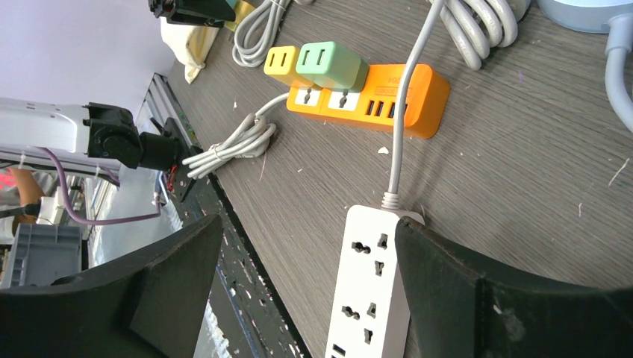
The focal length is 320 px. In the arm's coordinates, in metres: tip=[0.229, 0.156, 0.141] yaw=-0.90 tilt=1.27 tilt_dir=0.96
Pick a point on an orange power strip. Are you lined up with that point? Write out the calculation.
Orange power strip: pixel (363, 110)
Spot straight below the gripper: (427, 241)
Offset right in the image: about -0.027 m
Offset up in the image: about 0.107 m
Image right, in the arm's axes = (cos(yaw), sin(yaw)) = (cos(-0.90), sin(-0.90)) = (0.622, -0.783)
Image up, in the arm's axes = (-sin(yaw), cos(yaw)) = (0.783, 0.622)
Move = offset right * image right + offset up * image up = -0.027 * (0.622, -0.783) + 0.107 * (0.783, 0.622) = (0.067, 0.088) m
Goal = tip + move = (0.229, 0.156) + (0.067, 0.088) = (0.296, 0.244) m
Distance to move = sqrt(0.067^2 + 0.088^2) = 0.111 m
Lined up (within 0.02 m)? 0.111 >= 0.02, so no
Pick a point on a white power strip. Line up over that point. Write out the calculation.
White power strip: pixel (370, 307)
Spot straight below the gripper: (427, 241)
Offset right in the image: about -0.032 m
Offset up in the image: about -0.046 m
Image right, in the arm's axes = (cos(yaw), sin(yaw)) = (cos(-0.90), sin(-0.90)) = (0.622, -0.783)
Image up, in the arm's axes = (-sin(yaw), cos(yaw)) = (0.783, 0.622)
Move = offset right * image right + offset up * image up = -0.032 * (0.622, -0.783) + (-0.046) * (0.783, 0.622) = (-0.056, -0.004) m
Goal = tip + move = (0.229, 0.156) + (-0.056, -0.004) = (0.173, 0.152) m
Distance to move = sqrt((-0.056)^2 + (-0.004)^2) = 0.056 m
Lined up to begin with (within 0.02 m)? 0.056 >= 0.02, so no
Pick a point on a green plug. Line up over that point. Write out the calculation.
Green plug: pixel (331, 65)
Spot straight below the gripper: (427, 241)
Offset right in the image: about -0.026 m
Offset up in the image: about 0.127 m
Image right, in the arm's axes = (cos(yaw), sin(yaw)) = (cos(-0.90), sin(-0.90)) = (0.622, -0.783)
Image up, in the arm's axes = (-sin(yaw), cos(yaw)) = (0.783, 0.622)
Move = offset right * image right + offset up * image up = -0.026 * (0.622, -0.783) + 0.127 * (0.783, 0.622) = (0.083, 0.099) m
Goal = tip + move = (0.229, 0.156) + (0.083, 0.099) = (0.312, 0.255) m
Distance to move = sqrt(0.083^2 + 0.099^2) = 0.129 m
Lined up to begin with (within 0.02 m)? 0.129 >= 0.02, so no
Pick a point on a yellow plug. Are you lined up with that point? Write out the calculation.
Yellow plug: pixel (280, 66)
Spot straight below the gripper: (427, 241)
Offset right in the image: about -0.082 m
Offset up in the image: about 0.152 m
Image right, in the arm's axes = (cos(yaw), sin(yaw)) = (cos(-0.90), sin(-0.90)) = (0.622, -0.783)
Image up, in the arm's axes = (-sin(yaw), cos(yaw)) = (0.783, 0.622)
Move = offset right * image right + offset up * image up = -0.082 * (0.622, -0.783) + 0.152 * (0.783, 0.622) = (0.068, 0.159) m
Goal = tip + move = (0.229, 0.156) + (0.068, 0.159) = (0.297, 0.315) m
Distance to move = sqrt(0.068^2 + 0.159^2) = 0.173 m
Lined up (within 0.02 m)? 0.173 >= 0.02, so no
